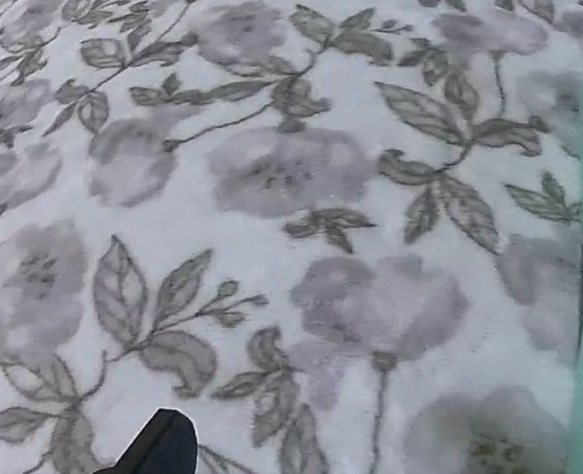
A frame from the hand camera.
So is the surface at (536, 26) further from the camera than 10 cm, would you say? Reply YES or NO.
YES
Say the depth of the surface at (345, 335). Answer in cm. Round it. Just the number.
19
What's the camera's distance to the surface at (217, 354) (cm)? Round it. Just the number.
19
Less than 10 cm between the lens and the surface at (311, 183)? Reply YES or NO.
NO
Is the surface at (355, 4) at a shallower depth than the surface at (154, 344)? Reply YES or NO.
NO
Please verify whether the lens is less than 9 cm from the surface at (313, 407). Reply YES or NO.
NO
